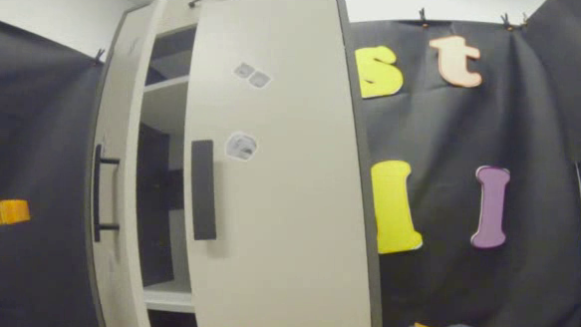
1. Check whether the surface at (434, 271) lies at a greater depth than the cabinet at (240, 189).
yes
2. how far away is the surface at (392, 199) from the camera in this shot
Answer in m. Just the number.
0.881
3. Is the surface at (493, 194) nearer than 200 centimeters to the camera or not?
yes
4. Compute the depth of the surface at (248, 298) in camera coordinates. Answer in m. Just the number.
0.397
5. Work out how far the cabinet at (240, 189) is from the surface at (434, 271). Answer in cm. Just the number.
70.5
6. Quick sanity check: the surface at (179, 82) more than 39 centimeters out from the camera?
yes
